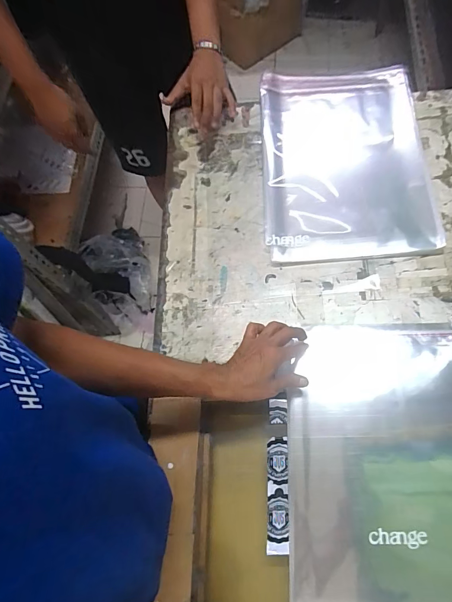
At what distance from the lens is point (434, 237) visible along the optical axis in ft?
1.883

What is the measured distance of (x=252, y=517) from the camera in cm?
47.7

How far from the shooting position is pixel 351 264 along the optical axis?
1.971ft

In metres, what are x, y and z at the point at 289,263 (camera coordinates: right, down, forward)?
(0.119, -0.057, 0.619)

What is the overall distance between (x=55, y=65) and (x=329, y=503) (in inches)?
56.39

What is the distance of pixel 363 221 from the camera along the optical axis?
646 mm

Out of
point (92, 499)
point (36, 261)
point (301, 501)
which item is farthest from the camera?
point (36, 261)

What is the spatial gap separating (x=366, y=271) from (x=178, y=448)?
432 mm

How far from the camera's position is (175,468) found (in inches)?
19.29

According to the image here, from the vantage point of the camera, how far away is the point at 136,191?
188.3 centimetres

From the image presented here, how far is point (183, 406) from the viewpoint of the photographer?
21.09 inches

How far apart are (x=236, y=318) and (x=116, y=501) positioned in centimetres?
36.8

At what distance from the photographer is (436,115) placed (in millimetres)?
717

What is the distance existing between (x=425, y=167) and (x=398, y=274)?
9.33 inches

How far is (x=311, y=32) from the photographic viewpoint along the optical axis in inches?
77.79

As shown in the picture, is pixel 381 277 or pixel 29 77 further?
pixel 29 77

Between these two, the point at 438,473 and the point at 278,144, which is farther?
the point at 278,144

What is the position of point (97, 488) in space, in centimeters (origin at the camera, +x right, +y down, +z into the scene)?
(-9.2, 14.0, 24.7)

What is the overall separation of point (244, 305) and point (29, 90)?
62.5cm

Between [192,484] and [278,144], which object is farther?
[278,144]

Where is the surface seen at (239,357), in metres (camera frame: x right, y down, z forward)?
(0.023, 0.087, 0.481)

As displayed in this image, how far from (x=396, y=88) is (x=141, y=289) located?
1.100 meters

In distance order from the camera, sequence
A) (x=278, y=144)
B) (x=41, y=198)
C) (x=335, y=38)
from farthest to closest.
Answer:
(x=335, y=38), (x=41, y=198), (x=278, y=144)
